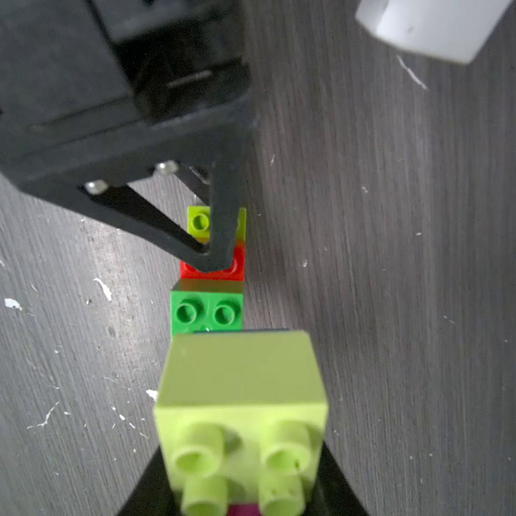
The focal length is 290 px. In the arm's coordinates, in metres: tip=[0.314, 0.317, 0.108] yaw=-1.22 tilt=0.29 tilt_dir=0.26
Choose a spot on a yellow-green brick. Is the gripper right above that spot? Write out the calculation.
Yellow-green brick: at (241, 392)
Spot straight below the gripper: (252, 425)
Offset right in the picture ≈ -0.003 m
Offset up in the picture ≈ 0.030 m
Picture right, in the arm's axes = (cos(yaw), sin(yaw)) = (cos(-1.22), sin(-1.22)) = (0.344, -0.939)
Picture up, in the arm's axes = (-sin(yaw), cos(yaw)) = (0.939, 0.344)
Move = offset right * picture right + offset up * picture up = -0.003 * (0.344, -0.939) + 0.030 * (0.939, 0.344) = (0.027, 0.013) m
New position = tip + move = (0.314, 0.317) + (0.027, 0.013) = (0.341, 0.330) m
Length of the move = sqrt(0.027^2 + 0.013^2) = 0.030 m
Lined up (within 0.02 m)? 0.030 >= 0.02, so no
